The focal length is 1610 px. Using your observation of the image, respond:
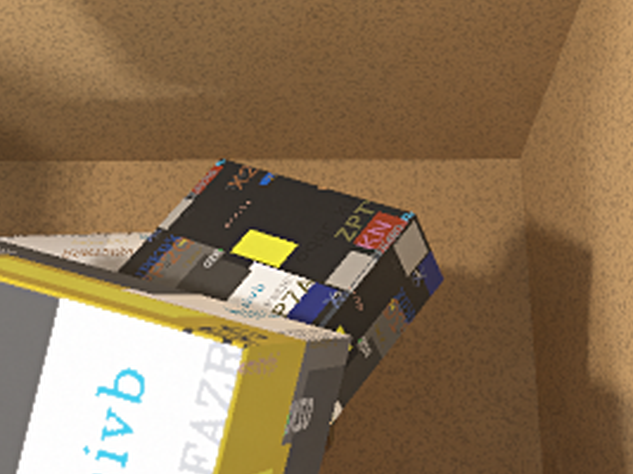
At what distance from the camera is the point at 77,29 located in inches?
18.65

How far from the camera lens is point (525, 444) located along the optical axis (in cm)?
53.8

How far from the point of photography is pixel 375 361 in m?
0.403

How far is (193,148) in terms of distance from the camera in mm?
559

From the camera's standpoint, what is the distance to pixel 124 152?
56.1 centimetres

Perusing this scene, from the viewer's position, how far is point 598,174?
44.3cm
